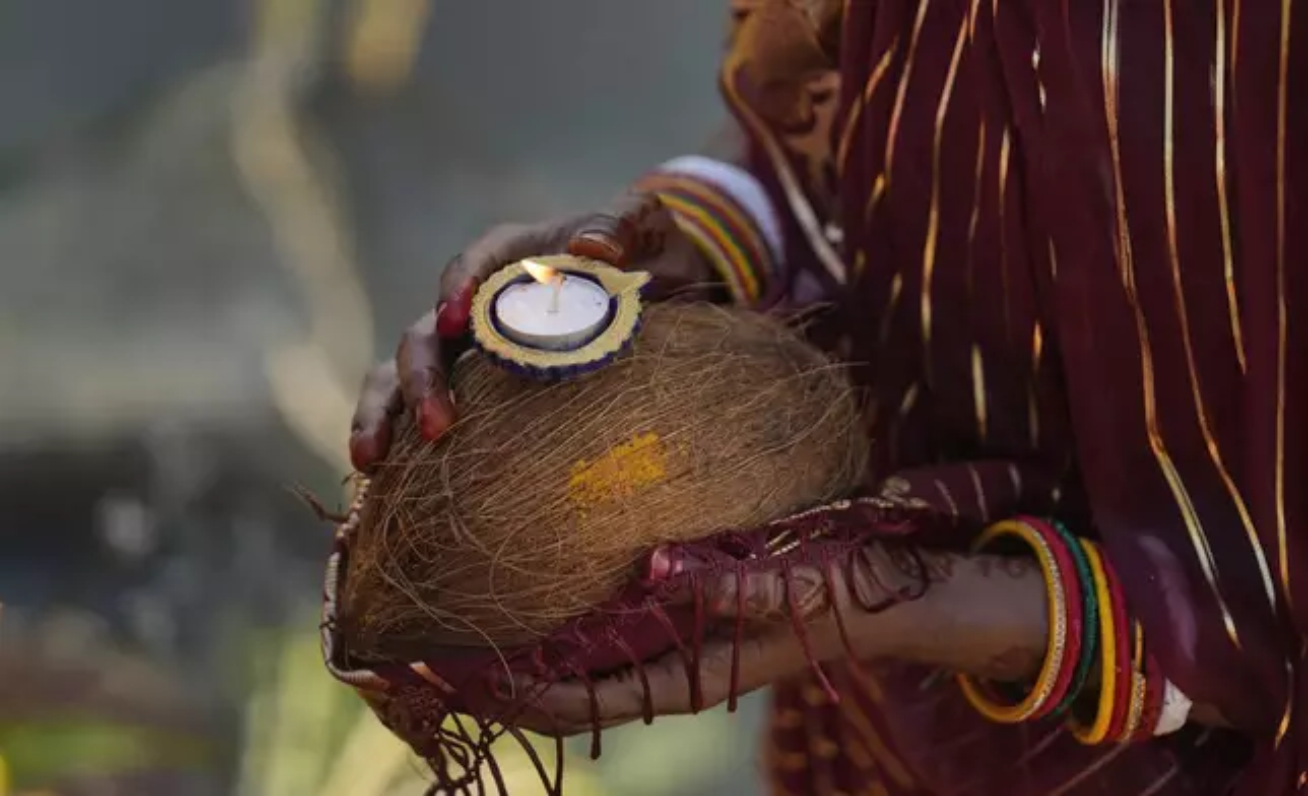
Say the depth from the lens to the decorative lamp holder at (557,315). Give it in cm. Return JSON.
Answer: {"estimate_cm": 63.7}
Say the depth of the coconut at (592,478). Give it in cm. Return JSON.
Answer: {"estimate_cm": 63.3}
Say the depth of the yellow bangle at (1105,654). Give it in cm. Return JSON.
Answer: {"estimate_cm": 63.5}
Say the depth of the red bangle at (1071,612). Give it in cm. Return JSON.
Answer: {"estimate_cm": 63.7}
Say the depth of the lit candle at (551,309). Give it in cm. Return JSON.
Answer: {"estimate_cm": 63.8}
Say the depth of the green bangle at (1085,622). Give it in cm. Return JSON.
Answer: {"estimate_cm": 63.6}
